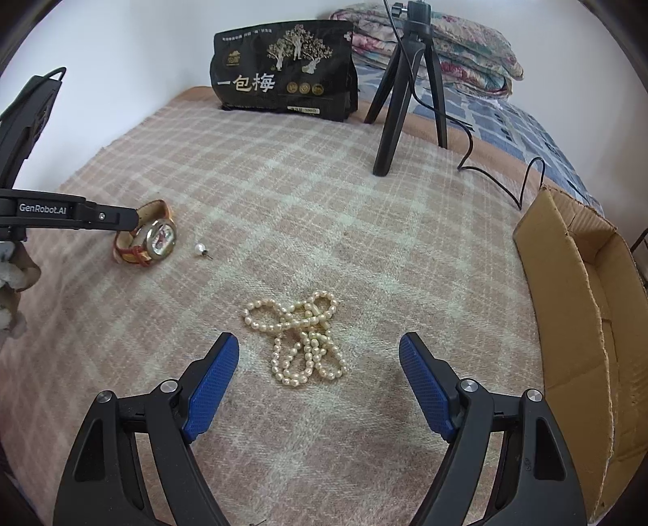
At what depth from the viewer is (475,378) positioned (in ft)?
0.373

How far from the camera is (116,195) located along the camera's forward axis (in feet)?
0.675

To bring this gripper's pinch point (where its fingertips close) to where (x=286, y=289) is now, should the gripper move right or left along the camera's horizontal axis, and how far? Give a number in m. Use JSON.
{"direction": "left", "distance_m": 0.020}

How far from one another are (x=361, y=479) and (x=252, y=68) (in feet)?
1.485

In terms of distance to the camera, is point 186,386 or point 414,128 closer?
point 186,386

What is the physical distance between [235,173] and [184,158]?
8.9cm

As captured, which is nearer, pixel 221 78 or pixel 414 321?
pixel 414 321

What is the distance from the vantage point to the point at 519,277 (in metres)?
0.155

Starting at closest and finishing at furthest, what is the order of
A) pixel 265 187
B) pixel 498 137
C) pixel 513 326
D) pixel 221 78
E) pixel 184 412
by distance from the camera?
pixel 184 412, pixel 513 326, pixel 265 187, pixel 221 78, pixel 498 137

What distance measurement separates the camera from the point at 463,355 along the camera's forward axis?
12.2 centimetres

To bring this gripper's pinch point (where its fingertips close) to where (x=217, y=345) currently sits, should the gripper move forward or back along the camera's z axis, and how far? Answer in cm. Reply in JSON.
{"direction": "back", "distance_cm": 2.9}

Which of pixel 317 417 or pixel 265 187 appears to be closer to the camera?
pixel 317 417

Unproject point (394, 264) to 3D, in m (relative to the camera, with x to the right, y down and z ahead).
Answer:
(0.050, -0.003, 0.160)

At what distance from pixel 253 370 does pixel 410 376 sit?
78 millimetres

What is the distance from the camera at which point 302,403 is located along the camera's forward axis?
0.363 ft

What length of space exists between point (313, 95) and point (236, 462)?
1.239ft

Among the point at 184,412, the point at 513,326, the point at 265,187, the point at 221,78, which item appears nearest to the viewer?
the point at 184,412

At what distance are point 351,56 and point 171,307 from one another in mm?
332

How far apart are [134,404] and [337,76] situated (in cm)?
35.9

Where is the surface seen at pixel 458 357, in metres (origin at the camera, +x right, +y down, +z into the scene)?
(0.081, 0.052, 0.122)

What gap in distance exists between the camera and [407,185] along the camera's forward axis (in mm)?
211

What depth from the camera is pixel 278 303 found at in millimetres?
142

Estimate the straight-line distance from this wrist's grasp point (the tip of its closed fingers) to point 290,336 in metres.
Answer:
0.016

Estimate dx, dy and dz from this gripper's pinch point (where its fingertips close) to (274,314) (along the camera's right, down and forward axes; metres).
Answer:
(-0.026, -0.011, 0.010)

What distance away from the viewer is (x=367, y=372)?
4.73 inches

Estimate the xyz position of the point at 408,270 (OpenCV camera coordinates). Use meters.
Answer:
(0.059, 0.001, 0.157)

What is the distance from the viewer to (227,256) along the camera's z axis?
0.531 ft
